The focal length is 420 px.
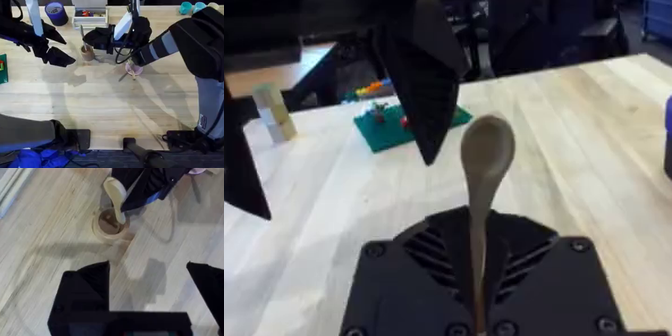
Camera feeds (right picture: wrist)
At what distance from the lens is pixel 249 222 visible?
0.487 m

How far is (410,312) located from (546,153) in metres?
0.413

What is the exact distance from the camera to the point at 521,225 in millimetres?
159

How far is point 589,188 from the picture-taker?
419 mm

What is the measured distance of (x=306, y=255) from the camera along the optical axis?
409mm

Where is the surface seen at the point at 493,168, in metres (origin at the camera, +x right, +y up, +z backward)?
(0.022, 0.000, -0.196)

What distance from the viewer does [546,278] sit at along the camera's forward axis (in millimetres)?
126

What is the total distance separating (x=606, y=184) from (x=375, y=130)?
0.373 m

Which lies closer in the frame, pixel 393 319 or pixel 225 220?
pixel 393 319

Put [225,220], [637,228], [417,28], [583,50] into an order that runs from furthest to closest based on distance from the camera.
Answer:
[583,50] → [225,220] → [637,228] → [417,28]

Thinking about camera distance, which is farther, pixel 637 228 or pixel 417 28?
pixel 637 228

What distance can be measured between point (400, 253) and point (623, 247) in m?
0.255

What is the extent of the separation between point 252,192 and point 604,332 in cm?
18.6

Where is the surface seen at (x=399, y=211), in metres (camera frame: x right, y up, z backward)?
(-0.052, -0.047, -0.449)

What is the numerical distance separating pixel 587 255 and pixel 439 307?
54 mm

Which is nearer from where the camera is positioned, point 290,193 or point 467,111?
point 290,193

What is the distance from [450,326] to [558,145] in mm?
433

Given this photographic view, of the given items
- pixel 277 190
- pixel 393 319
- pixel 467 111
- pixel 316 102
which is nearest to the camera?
pixel 393 319

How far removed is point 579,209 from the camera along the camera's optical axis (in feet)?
1.292

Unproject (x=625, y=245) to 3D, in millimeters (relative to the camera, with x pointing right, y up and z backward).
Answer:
(148, -65, -338)

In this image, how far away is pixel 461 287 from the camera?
0.440ft

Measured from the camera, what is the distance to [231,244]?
455 millimetres

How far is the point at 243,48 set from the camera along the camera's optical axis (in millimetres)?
248
